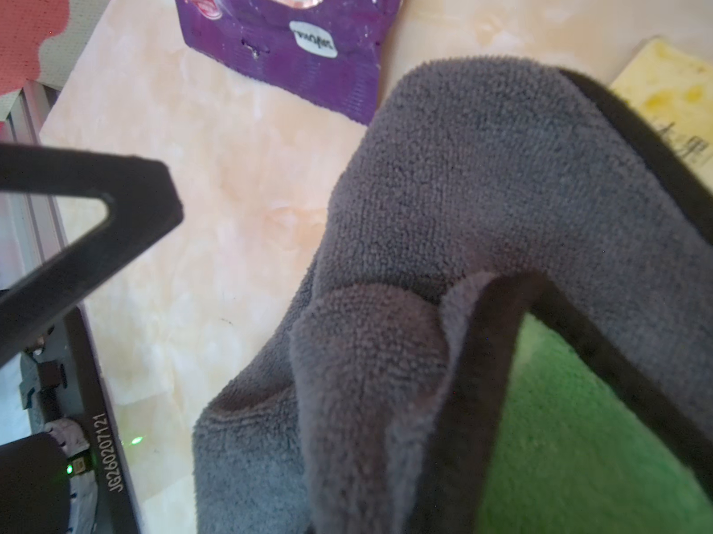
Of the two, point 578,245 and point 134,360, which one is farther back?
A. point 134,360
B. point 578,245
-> A. point 134,360
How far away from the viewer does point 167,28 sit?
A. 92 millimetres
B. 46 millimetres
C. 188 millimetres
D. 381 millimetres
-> C. 188 millimetres
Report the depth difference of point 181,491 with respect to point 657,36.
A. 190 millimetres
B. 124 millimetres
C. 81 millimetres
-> C. 81 millimetres
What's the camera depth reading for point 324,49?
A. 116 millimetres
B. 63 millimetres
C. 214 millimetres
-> A. 116 millimetres
